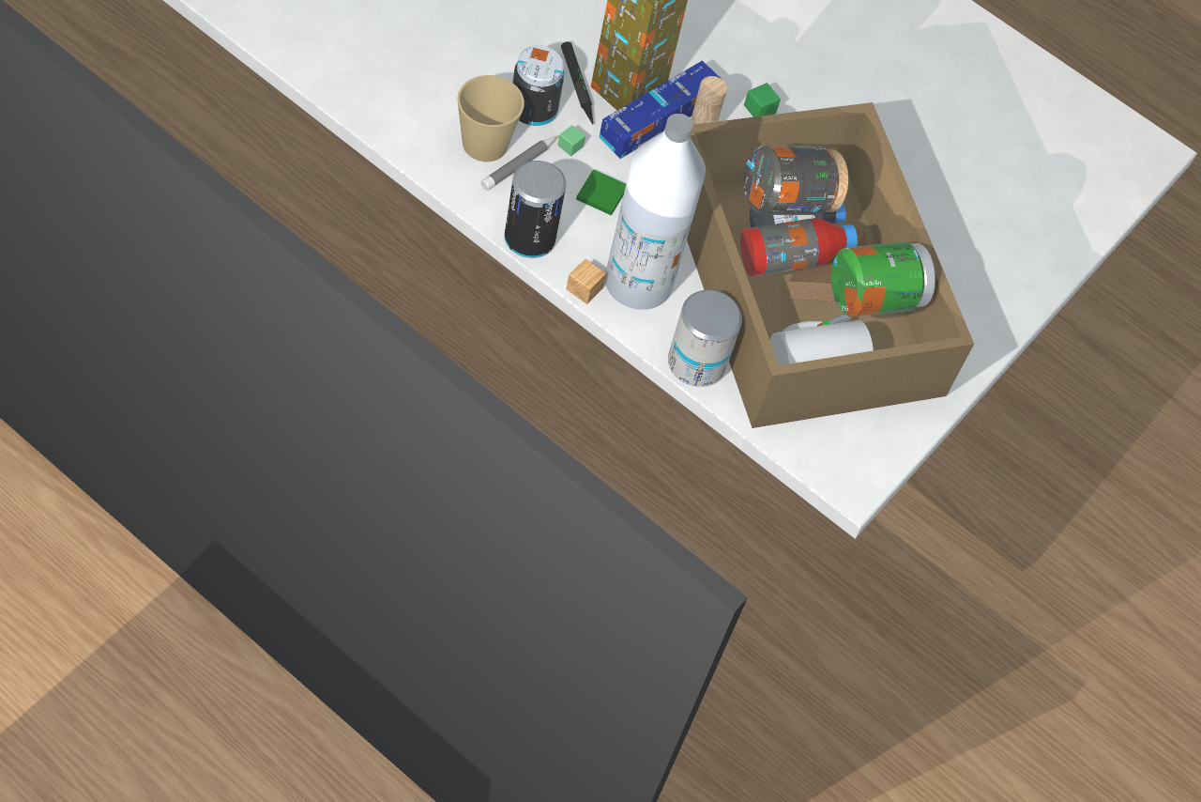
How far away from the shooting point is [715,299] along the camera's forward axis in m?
2.358

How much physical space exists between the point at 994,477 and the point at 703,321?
1.090 meters

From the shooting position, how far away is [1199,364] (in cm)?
344.4

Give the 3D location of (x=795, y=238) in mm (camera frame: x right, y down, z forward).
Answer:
(241, -201, 2425)

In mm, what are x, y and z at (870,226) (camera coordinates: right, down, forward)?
(355, -229, 2583)

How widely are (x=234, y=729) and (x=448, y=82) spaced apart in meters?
0.991

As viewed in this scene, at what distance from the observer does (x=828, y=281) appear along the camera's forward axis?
7.994 ft

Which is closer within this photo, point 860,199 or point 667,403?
point 860,199

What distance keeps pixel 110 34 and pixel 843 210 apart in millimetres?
1601

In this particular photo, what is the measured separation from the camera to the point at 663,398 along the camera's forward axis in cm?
325.8

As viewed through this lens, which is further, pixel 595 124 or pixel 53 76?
pixel 595 124

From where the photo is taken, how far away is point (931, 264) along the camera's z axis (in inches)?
93.94

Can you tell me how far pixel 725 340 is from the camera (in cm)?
233.6

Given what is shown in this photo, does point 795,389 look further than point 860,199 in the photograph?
No

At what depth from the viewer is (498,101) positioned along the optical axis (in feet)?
8.377

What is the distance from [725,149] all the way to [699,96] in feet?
0.306

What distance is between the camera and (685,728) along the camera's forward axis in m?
2.126

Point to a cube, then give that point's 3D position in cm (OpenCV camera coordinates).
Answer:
(585, 281), at (-1.8, -14.9, 244.0)
